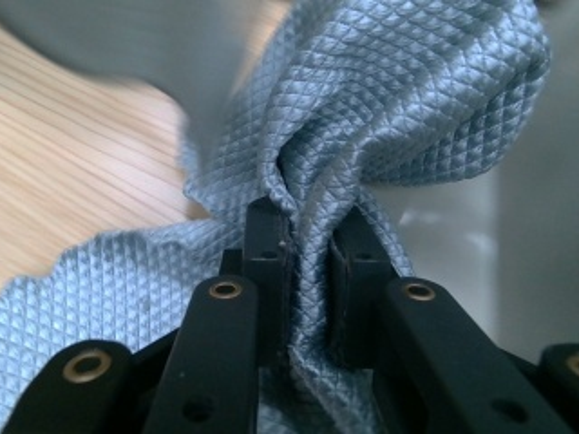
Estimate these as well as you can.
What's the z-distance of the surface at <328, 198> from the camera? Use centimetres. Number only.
9.1
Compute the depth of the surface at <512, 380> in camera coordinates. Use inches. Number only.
2.1
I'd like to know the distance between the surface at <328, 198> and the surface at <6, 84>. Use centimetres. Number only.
11.9
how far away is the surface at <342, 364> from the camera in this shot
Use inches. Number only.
3.3
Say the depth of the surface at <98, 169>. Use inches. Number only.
4.7
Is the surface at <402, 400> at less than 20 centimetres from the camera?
yep
